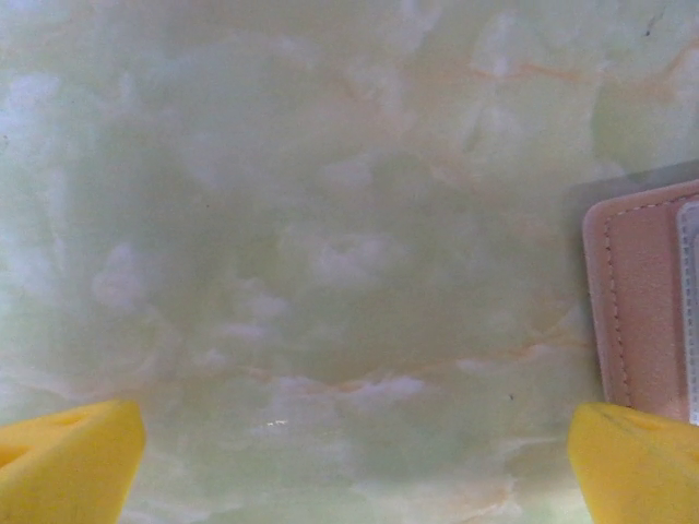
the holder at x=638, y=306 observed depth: 9.3 centimetres.
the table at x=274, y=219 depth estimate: 9.1 centimetres.
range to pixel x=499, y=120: 8.7 centimetres.
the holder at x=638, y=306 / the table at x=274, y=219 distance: 8.1 centimetres.
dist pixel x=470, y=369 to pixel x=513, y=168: 4.5 centimetres.
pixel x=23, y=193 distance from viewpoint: 9.1 centimetres.
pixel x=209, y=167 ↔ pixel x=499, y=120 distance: 6.1 centimetres.
